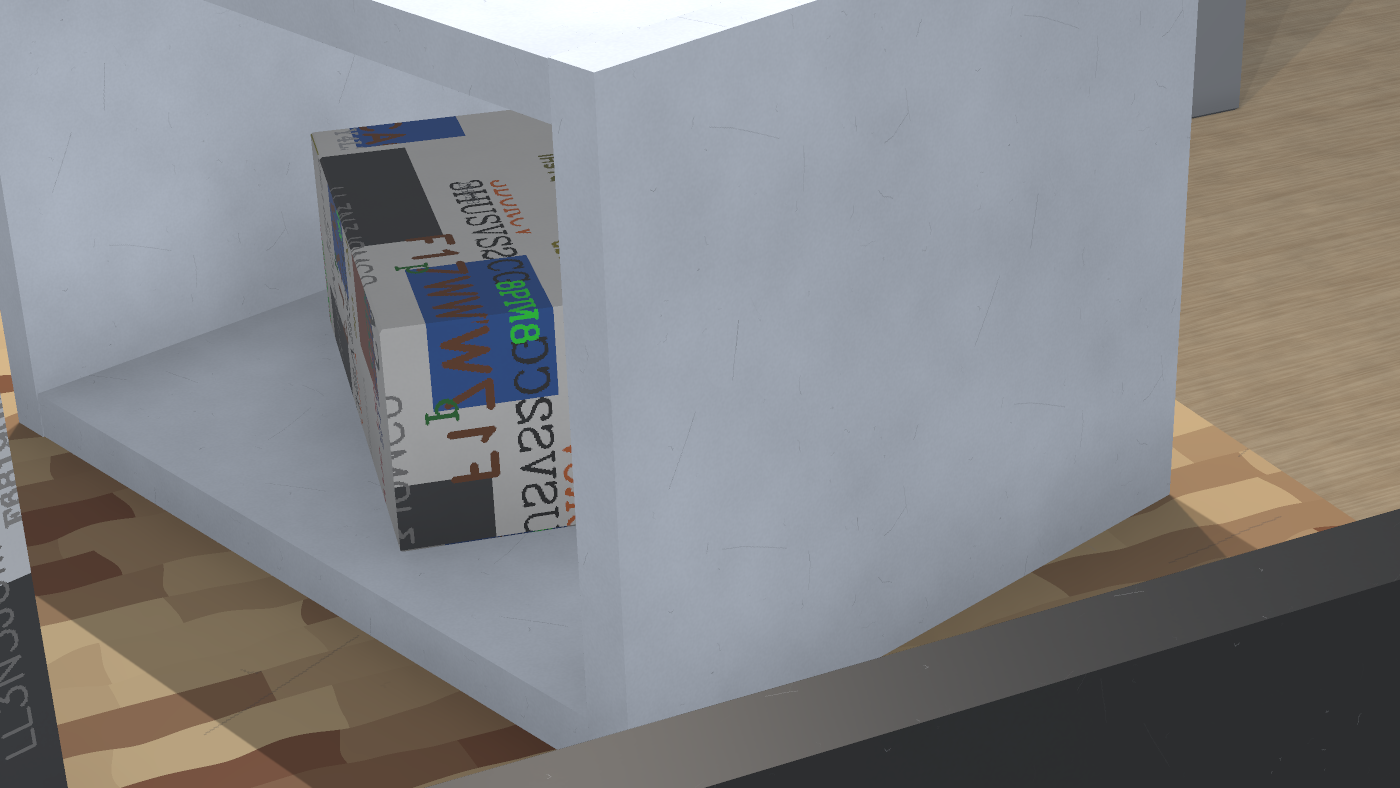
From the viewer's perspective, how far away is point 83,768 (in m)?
0.601

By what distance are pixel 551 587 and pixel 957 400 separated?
0.374ft

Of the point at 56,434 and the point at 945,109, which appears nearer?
the point at 945,109

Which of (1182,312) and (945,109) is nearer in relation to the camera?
(945,109)

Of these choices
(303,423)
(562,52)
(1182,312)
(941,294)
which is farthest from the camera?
(1182,312)

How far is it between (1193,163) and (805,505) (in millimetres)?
2734

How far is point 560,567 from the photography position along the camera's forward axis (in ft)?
2.136

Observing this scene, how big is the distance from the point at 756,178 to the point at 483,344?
0.392 feet

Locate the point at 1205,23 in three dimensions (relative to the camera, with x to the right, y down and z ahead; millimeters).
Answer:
(671, -492, 3331)

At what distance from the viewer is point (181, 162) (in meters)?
0.765

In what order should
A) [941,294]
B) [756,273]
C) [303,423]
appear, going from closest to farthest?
[756,273]
[941,294]
[303,423]

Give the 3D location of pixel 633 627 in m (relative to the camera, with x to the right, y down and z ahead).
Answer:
(-0.015, 0.053, 0.565)

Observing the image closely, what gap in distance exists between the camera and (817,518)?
0.599 metres

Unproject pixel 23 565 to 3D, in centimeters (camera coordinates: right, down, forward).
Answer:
(-14.0, 3.6, 52.1)

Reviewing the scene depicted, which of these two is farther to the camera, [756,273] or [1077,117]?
[1077,117]

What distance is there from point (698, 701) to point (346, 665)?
10.2 centimetres

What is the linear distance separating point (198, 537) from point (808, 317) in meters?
0.216

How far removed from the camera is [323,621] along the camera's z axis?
2.160ft

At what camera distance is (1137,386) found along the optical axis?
0.678 m

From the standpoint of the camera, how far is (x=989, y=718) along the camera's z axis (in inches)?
15.86

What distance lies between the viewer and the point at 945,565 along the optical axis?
0.642 meters

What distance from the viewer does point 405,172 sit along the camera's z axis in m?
0.732

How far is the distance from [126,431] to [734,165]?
0.863ft
